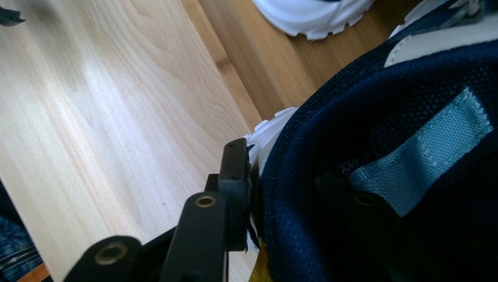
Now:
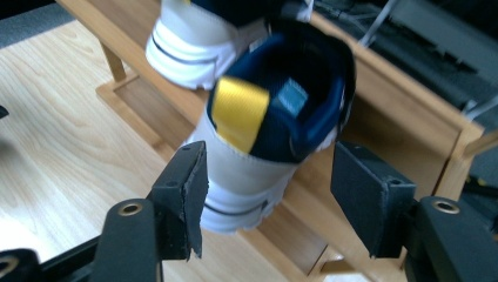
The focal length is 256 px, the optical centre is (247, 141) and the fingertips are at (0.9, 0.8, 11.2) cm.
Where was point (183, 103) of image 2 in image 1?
[269, 53]
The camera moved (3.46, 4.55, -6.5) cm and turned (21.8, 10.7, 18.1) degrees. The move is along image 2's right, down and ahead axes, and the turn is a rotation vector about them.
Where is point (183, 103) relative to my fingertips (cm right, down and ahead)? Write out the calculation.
Match in image 1: (269, 53)
Lens distortion: small
Corrected for the turn = (269, 53) rotated by (-21.8, -10.7, -18.1) degrees = (209, 157)
Shift in y = 157 − 103 = 54 px
Pixels from centre = 157 − 141 = 16 px
Depth = (focal length × move down − pixels from centre × move ahead) ÷ shift = (256 × 4.55 − 16 × (-6.5)) ÷ 54 = (1164.8 − (-104)) ÷ 54 = 1268.8 ÷ 54 = 23.5 cm
Right of the camera = (x − centre x) × depth ÷ focal length = (183 − 247) × 23.5 ÷ 256 = -5.9 cm
Down from the camera = (y − centre y) × depth ÷ focal length = (103 − 141) × 23.5 ÷ 256 = -3.5 cm
Offset = (right, down, depth) − fingertips = (-5.9, -3.5, 23.5) − (0.9, 0.8, 11.2) = (-6.8, -4.3, 12.3) cm
Between the fingers? no
